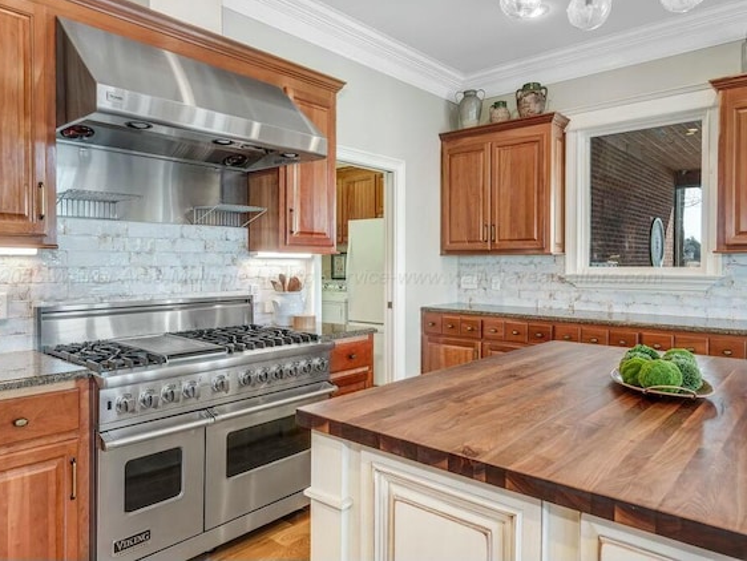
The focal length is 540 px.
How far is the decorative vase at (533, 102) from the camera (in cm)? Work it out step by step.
Edges: (531, 82), (531, 116)
Actual span ≈ 27.2 cm
Span in the image = 116 − 82 = 34 px
Distance from the camera = focal length × actual span / span in the image = 540 × 27.2 / 34 = 432.0 cm
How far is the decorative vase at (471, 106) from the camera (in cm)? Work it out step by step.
Edges: (470, 89), (470, 127)
Actual span ≈ 33.1 cm
Span in the image = 127 − 89 = 38 px
Distance from the camera = focal length × actual span / span in the image = 540 × 33.1 / 38 = 470.4 cm
